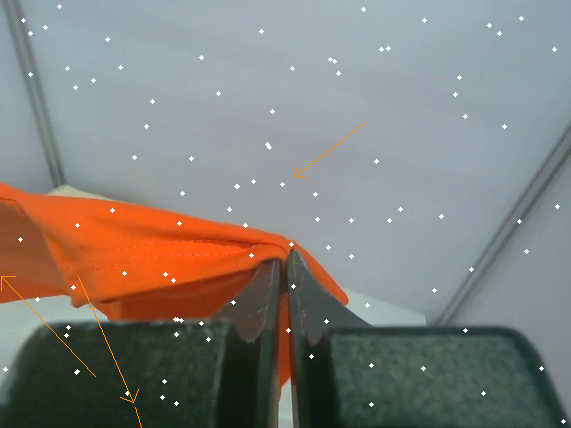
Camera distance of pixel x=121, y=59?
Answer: 79.7 cm.
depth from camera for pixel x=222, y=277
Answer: 13.4 cm.
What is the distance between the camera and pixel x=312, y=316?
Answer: 7.9 cm.
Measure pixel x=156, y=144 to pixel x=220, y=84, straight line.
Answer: 26.1 cm.
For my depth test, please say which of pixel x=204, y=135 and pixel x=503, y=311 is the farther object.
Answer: Pixel x=204, y=135.
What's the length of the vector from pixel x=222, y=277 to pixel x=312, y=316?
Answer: 6.2 cm.
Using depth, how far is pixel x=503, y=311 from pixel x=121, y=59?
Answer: 98.4 cm.
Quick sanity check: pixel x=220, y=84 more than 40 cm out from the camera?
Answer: Yes.
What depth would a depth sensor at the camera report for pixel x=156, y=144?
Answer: 90.4 cm.
